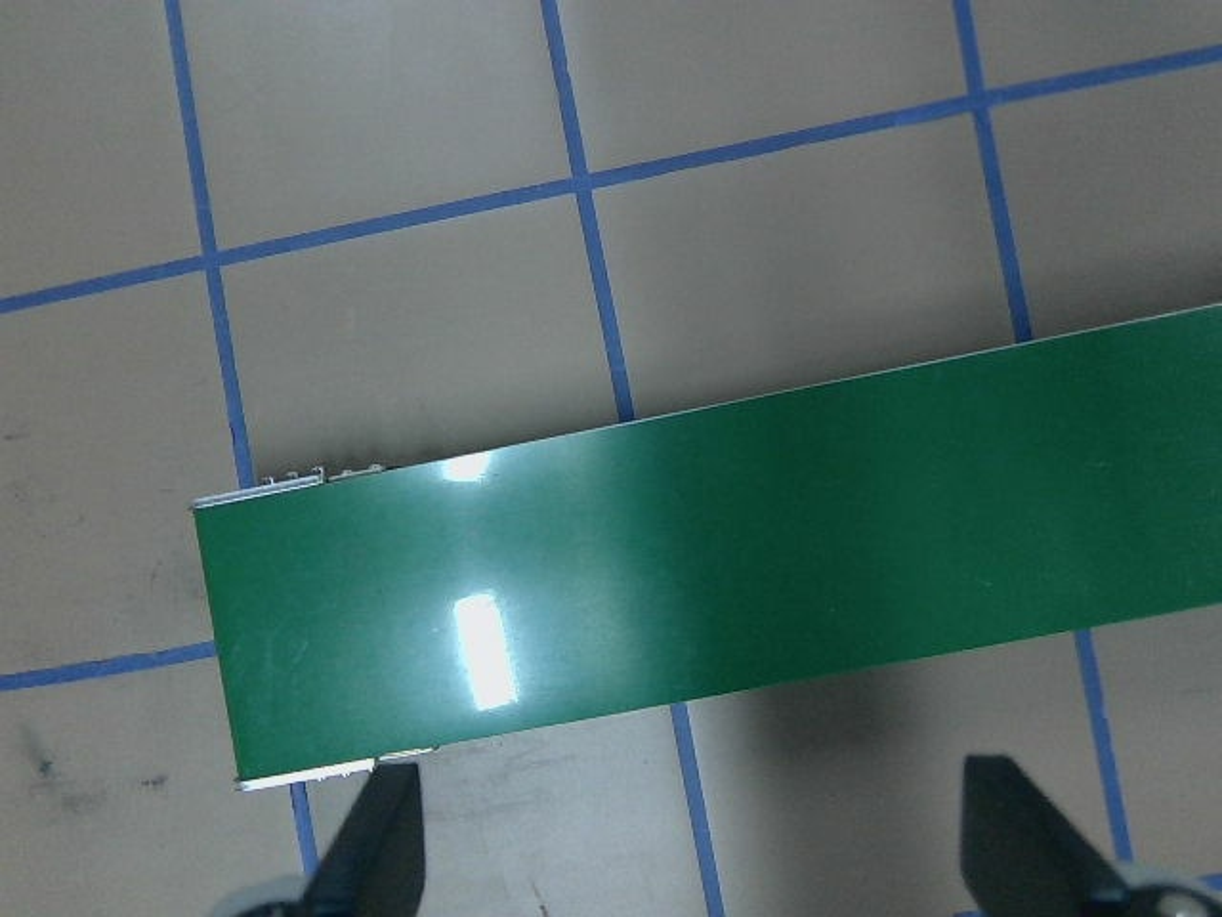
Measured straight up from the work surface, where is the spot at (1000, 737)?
It's 0.000 metres up.
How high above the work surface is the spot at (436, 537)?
It's 0.071 metres up.
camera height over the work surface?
The camera is at 0.538 metres.
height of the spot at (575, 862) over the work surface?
Its height is 0.000 metres.
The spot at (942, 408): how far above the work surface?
Its height is 0.071 metres.
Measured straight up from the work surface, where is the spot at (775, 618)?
Its height is 0.072 metres.
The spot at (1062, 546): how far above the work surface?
Its height is 0.070 metres.
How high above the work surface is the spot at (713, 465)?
It's 0.072 metres up.
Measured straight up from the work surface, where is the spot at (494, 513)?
Its height is 0.072 metres.
